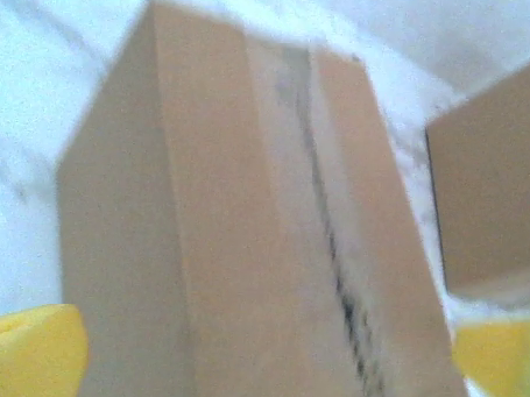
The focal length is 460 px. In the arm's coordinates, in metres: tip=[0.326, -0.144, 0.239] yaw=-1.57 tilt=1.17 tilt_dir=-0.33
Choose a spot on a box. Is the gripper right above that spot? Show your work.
Box: pixel (248, 279)
Where the gripper would land: (169, 376)
Error right in the picture ≈ 0.018 m
Error up in the picture ≈ 0.034 m
Picture right, in the arm's axes = (cos(yaw), sin(yaw)) = (cos(-1.57), sin(-1.57)) = (0.001, -1.000)
Picture up, in the arm's axes = (-sin(yaw), cos(yaw)) = (1.000, 0.001)
Move = error right × picture right + error up × picture up = 0.018 × (0.001, -1.000) + 0.034 × (1.000, 0.001) = (0.034, -0.018) m
Target = tip + move = (0.326, -0.144) + (0.034, -0.018) = (0.360, -0.162) m
Length of the move = √(0.034² + (-0.018)²) = 0.038 m
Lined up (within 0.02 m)? 0.038 ≥ 0.02, so no
